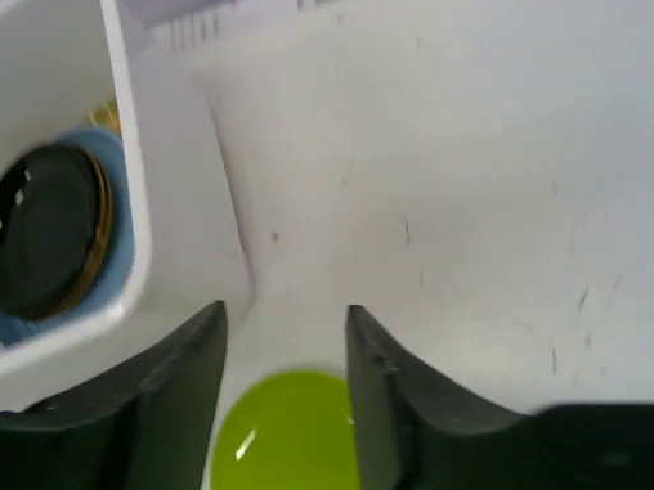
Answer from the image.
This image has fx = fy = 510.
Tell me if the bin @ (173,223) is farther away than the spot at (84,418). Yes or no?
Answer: yes
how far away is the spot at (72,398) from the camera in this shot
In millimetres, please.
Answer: Maybe 76 mm.
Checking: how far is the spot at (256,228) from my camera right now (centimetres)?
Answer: The camera is 43.3 cm from the spot at (256,228).
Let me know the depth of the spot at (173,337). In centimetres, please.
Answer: Its depth is about 11.3 cm.
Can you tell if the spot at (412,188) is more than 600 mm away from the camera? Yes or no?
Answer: no
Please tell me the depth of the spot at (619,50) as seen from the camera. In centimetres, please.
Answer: 36.4 cm from the camera.
